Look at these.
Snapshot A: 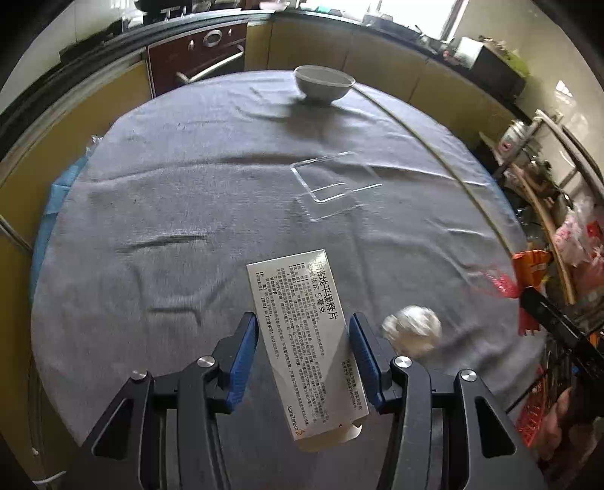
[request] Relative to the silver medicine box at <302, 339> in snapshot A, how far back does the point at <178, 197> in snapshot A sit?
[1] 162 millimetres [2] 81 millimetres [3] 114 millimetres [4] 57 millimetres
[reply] [3]
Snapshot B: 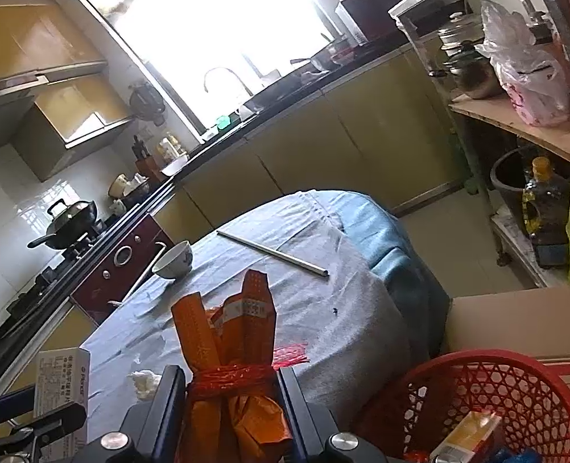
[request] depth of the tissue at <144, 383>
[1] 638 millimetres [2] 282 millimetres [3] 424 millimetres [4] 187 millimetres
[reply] [3]
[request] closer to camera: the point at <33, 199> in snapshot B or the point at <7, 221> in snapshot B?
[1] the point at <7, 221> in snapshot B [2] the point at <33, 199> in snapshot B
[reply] [1]
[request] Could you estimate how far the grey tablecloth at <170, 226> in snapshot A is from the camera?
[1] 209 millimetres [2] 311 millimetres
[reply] [1]
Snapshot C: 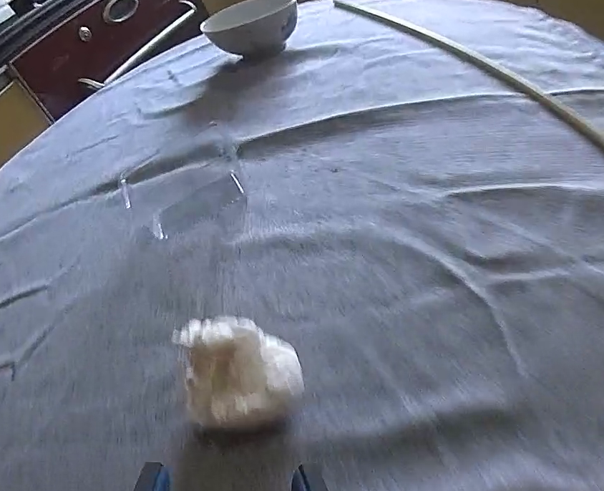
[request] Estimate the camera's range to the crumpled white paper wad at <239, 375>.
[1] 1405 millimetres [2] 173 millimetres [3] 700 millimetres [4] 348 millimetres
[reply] [2]
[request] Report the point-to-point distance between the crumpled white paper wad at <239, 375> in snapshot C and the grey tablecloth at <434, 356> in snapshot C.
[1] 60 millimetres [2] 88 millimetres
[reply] [2]
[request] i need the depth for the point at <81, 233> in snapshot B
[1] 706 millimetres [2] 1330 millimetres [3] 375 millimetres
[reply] [2]
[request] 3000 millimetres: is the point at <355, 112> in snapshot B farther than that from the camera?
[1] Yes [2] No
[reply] [2]
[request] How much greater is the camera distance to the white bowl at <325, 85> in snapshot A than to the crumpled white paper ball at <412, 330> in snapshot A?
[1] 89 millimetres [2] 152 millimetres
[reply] [2]
